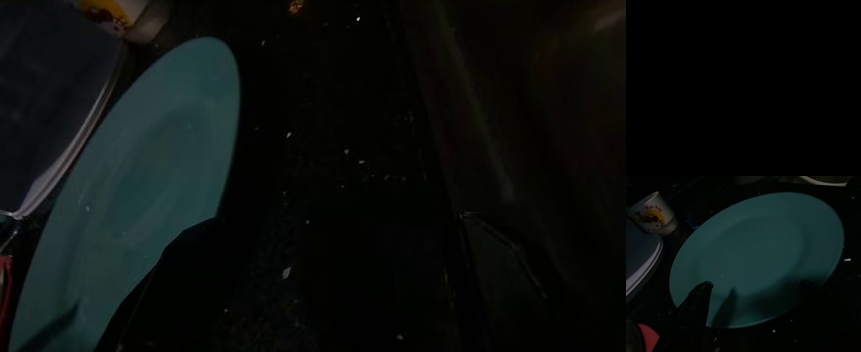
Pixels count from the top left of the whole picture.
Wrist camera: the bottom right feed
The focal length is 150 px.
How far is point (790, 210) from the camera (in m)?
0.198
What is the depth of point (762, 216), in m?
0.226
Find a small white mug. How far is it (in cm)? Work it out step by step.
Position in the image: (651, 214)
Edges: (640, 227), (668, 206)
Apparent span = sqrt((668 - 640)^2 + (227 - 206)^2) = 35 px
True span: about 8.1 cm
Depth = focal length * true span / apparent span = 150 * 8.1 / 35 = 34.7 cm
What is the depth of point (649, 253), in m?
0.290
